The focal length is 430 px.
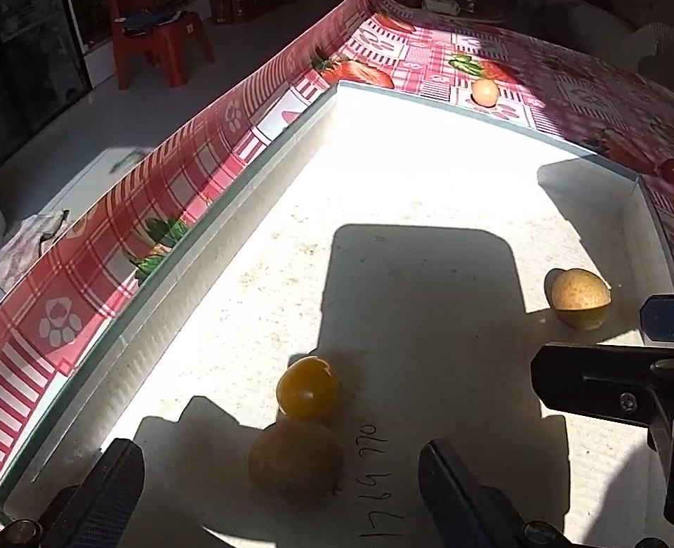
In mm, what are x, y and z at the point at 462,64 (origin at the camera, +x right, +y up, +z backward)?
(142, 231, -426)

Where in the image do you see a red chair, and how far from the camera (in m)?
(164, 38), 1.628 m

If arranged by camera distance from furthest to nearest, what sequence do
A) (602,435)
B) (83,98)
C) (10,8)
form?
(83,98)
(10,8)
(602,435)

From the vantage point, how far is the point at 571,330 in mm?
172

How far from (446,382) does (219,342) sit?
3.41 inches

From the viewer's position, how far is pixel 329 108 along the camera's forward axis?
0.255 meters

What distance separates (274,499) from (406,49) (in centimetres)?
47.7

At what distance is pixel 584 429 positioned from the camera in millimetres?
140

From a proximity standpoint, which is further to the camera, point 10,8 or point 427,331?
point 10,8

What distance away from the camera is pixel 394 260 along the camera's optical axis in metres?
0.195

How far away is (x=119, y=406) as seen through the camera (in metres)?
0.131

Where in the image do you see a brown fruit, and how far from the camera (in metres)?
(295,461), 0.107 metres

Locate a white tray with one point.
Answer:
(649, 214)

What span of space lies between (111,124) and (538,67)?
1.605m

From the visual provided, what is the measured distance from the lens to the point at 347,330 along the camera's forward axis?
0.166 meters

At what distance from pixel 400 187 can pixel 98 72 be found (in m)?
2.121

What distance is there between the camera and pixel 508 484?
0.125 metres

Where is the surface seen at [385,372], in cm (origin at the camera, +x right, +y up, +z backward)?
(1.8, -3.5, -15.4)

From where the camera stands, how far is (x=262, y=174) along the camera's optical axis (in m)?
0.196

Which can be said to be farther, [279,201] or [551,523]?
[279,201]

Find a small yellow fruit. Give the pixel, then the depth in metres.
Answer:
(308, 388), 0.127 metres
